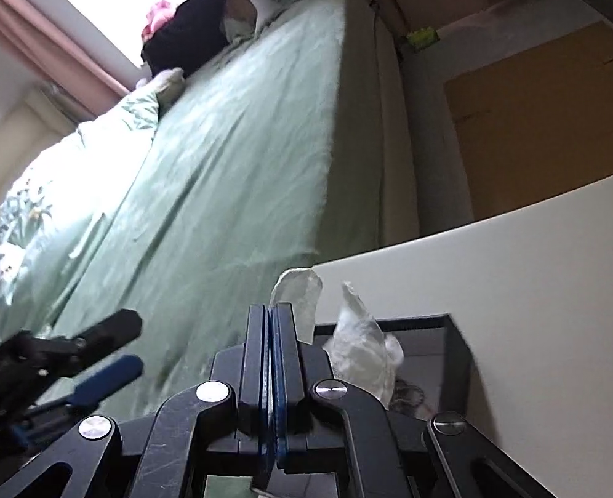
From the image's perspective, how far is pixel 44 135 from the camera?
1.860 meters

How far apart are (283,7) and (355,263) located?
4.420ft

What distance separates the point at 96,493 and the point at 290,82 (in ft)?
2.559

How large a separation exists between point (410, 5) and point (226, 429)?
5.303 feet

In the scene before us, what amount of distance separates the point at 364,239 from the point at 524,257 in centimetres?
27.5

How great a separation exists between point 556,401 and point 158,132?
1.406 metres

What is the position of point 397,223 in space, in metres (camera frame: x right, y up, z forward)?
(0.156, 0.041, 0.634)

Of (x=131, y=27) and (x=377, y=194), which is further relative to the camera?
(x=131, y=27)

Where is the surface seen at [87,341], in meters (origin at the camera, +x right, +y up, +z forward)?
(-0.108, -0.049, 0.164)

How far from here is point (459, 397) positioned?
189 mm

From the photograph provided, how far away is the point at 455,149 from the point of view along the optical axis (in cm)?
95.2

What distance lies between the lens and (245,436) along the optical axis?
7.5 cm

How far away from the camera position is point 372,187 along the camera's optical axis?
1.896 feet

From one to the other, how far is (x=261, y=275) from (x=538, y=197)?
2.137 feet

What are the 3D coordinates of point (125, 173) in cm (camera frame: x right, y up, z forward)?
(-58.1, 24.0, 111.1)

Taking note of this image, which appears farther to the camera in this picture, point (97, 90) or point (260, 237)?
point (97, 90)

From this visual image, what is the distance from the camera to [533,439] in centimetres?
16.6

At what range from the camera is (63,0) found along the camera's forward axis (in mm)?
1382

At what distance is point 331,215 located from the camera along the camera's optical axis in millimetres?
444

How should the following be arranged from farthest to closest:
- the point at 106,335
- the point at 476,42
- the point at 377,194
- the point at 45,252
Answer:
the point at 476,42
the point at 45,252
the point at 377,194
the point at 106,335

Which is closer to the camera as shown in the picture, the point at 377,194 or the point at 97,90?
the point at 377,194

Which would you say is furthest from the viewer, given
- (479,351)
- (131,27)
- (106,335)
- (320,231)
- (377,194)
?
(131,27)

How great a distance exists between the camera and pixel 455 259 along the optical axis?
271mm
